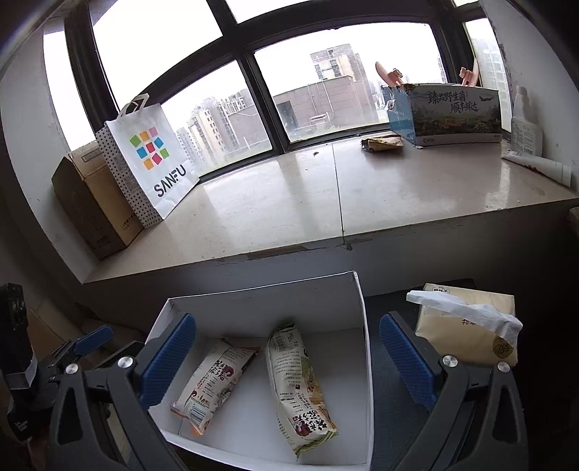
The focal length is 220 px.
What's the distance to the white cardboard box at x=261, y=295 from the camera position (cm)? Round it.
28 cm
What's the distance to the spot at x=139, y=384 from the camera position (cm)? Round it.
6 cm
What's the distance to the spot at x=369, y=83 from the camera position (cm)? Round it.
56 cm
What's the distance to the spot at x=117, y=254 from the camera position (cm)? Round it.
61 cm
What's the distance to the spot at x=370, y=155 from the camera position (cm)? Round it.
47 cm
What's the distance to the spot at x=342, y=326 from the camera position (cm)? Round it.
29 cm
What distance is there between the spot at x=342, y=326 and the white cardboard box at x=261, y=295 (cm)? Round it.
12 cm
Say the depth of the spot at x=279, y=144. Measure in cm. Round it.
73 cm
